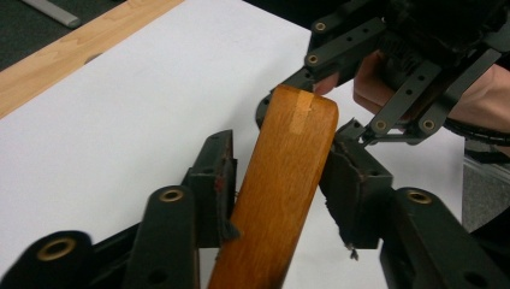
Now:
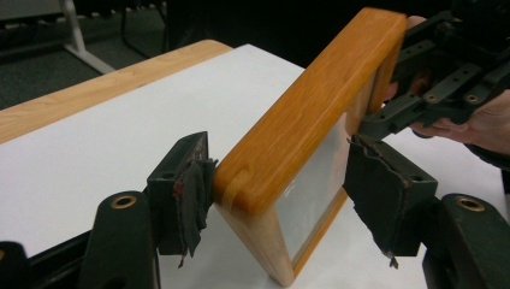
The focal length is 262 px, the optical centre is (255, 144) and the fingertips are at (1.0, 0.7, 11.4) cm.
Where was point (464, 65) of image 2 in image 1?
[421, 64]
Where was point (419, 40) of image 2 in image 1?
[364, 20]
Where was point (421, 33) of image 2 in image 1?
[368, 7]
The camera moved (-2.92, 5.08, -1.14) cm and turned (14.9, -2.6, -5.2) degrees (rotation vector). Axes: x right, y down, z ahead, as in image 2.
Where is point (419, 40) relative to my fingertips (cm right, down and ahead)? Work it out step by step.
Match in image 1: (364, 20)
Lens distortion: small
Corrected for the turn = (364, 20) rotated by (-14.9, 2.6, 5.2) degrees = (376, 104)
Disparity in y = 104 - 40 = 64 px
Pixels from centre = 104 - 144 = -40 px
Depth = (focal length * move down - pixels from centre * move ahead) / disparity = (262 * 5.08 - (-40) * (-1.14)) / 64 = (1330.96 - 45.6) / 64 = 1285.36 / 64 = 20.1 cm
Right of the camera ≈ 12.8 cm
Down from the camera ≈ -8.1 cm
Offset = (right, down, depth) - fingertips = (12.8, -8.1, 20.1) - (1.0, 0.7, 11.4) = (11.8, -8.8, 8.7) cm
If I closed now, would that point be between the fingertips? no
